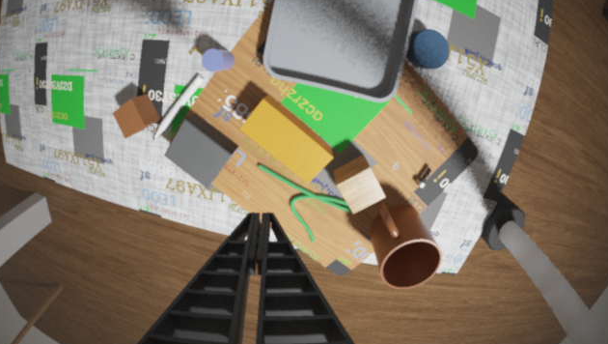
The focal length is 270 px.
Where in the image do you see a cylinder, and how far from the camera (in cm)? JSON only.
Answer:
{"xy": [217, 60], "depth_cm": 27.6}

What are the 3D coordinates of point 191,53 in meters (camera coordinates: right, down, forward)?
(-0.144, -0.156, 0.312)

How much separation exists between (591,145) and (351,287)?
6.654 ft

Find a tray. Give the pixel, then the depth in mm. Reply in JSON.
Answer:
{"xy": [342, 22], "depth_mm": 296}

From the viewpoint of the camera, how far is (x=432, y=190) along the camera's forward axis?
0.379 m

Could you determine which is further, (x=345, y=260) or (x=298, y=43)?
(x=345, y=260)

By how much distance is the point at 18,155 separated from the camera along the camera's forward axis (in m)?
0.376

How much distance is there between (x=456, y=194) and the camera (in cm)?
38.1

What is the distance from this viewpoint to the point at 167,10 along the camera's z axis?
29.1cm

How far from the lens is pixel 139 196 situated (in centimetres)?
40.0

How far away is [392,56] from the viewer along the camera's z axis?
0.309 meters

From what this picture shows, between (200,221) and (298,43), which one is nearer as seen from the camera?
(298,43)

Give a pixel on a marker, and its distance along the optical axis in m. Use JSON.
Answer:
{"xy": [179, 104], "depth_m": 0.331}

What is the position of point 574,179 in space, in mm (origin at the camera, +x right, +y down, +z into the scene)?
(1941, 28, 1270)

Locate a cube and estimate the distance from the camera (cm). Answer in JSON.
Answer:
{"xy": [358, 185], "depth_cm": 32.7}

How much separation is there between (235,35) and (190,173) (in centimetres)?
18.8

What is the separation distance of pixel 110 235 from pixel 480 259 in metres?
2.552

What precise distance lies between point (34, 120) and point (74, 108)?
146 millimetres

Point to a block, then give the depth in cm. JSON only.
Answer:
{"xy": [288, 139], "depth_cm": 31.5}

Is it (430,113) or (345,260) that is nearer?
(430,113)

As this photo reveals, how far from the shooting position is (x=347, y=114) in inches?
13.49

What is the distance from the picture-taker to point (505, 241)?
36.3cm
